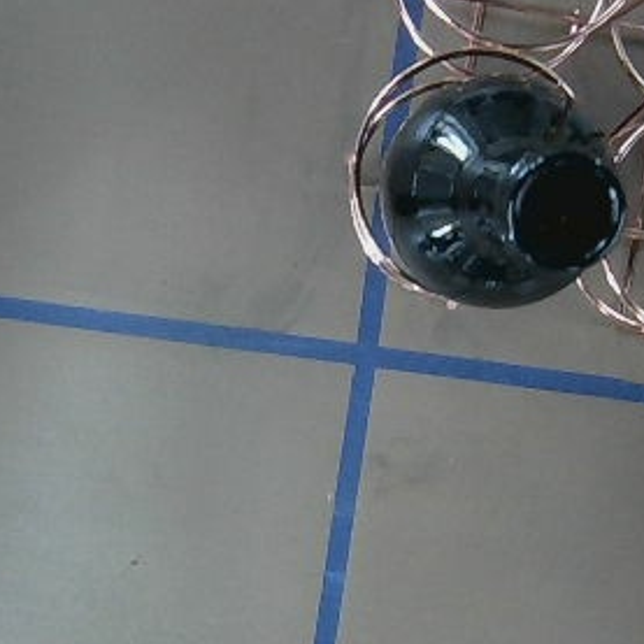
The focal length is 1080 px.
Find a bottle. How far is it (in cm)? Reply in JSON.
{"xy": [503, 196], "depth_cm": 23.8}
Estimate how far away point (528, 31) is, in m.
0.477
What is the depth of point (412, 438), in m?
0.494
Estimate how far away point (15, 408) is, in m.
0.493
